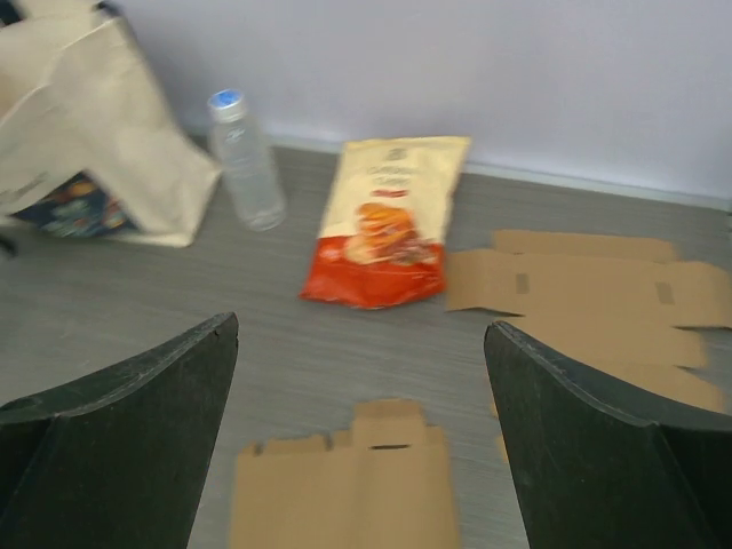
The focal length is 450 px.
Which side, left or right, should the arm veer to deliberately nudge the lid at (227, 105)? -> left
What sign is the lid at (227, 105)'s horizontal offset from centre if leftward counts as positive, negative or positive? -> positive
